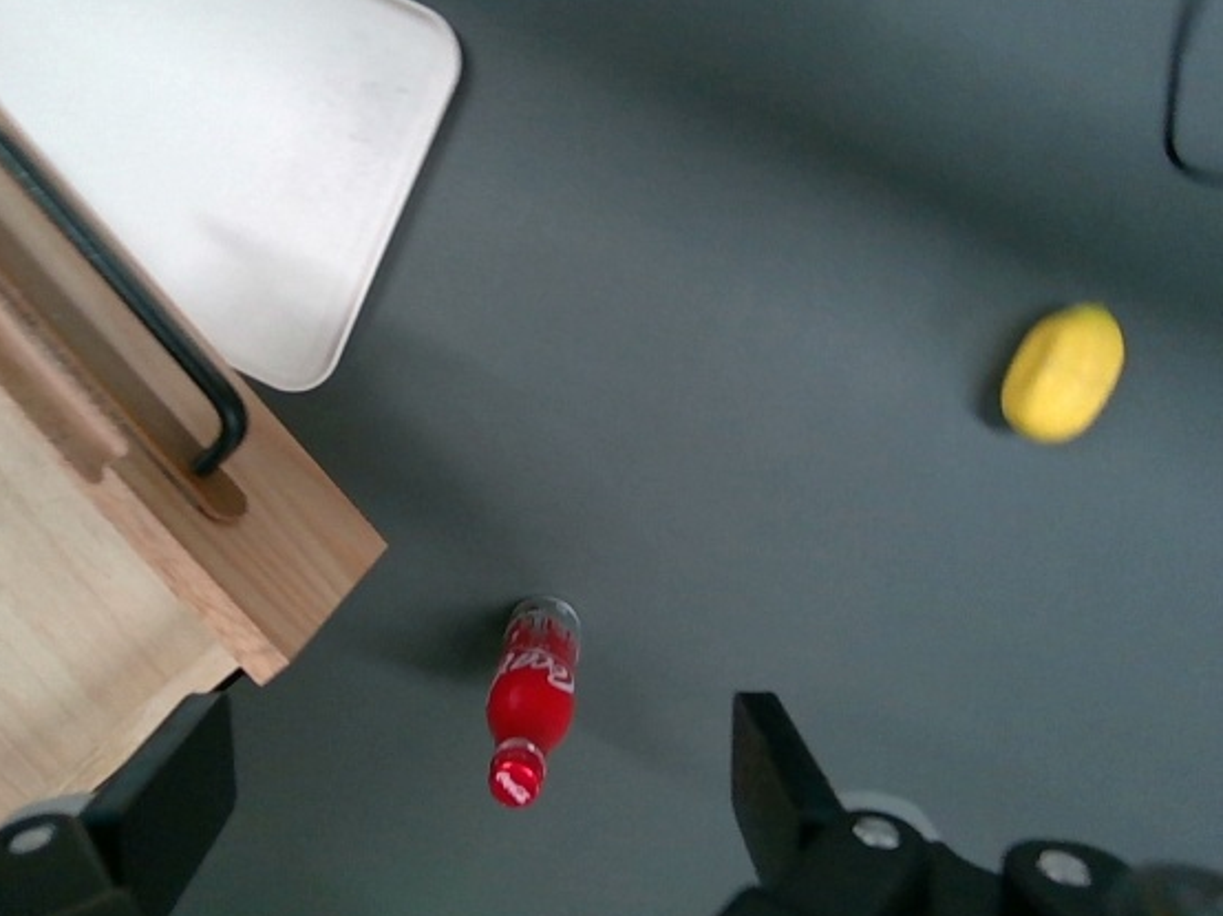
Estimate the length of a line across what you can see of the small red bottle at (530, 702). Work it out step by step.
Real size ≈ 5.1 cm
Opposite edges: (488, 694), (572, 711)
Size in pixels = √((572 − 488)² + (711 − 694)²) = 86 px
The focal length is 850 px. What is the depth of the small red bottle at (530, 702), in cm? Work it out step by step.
Distance = focal length × real size ÷ size in pixels = 850 × 5.1 ÷ 86 = 50.4 cm
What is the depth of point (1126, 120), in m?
0.523
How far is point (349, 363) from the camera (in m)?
0.592
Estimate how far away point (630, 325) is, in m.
0.572
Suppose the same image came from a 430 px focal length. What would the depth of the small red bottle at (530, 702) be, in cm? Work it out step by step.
Distance = focal length × real size ÷ size in pixels = 430 × 5.1 ÷ 86 = 25.5 cm
